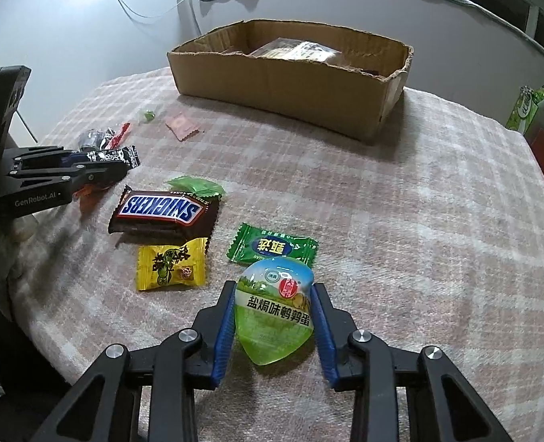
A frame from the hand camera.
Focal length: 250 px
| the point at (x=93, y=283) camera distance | 13.6 cm. |
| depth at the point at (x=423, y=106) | 23.2 cm. |
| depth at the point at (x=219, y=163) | 19.2 cm. |
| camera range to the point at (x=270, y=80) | 19.1 cm. |
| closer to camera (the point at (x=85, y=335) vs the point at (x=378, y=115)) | The point at (x=85, y=335). |
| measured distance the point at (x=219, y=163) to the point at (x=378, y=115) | 13.2 cm. |
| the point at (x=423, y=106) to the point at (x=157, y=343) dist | 34.0 cm. |
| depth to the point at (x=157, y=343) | 11.3 cm. |
